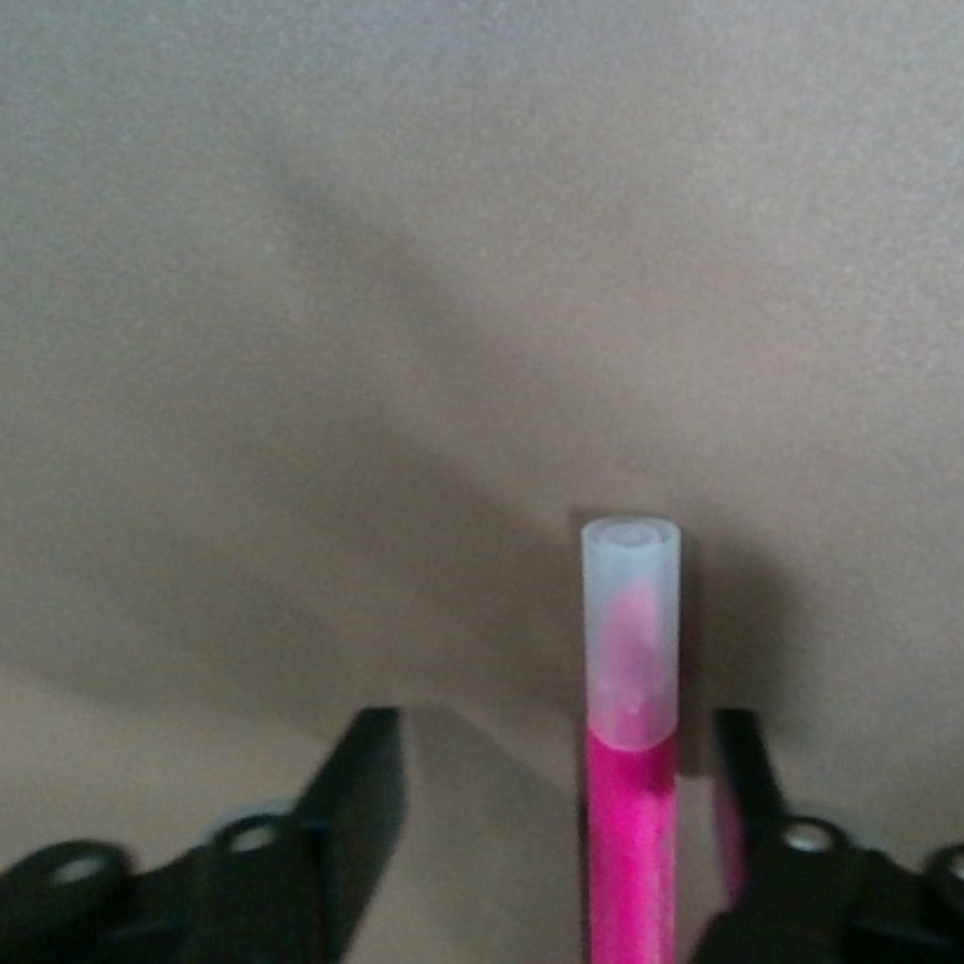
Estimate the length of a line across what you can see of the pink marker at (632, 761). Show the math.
True span ≈ 1.5 cm
Opposite edges: (588, 761), (675, 761)
Span in pixels = 675 - 588 = 87 px
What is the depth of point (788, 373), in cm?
13.9
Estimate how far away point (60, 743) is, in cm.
16.9
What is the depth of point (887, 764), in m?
0.157
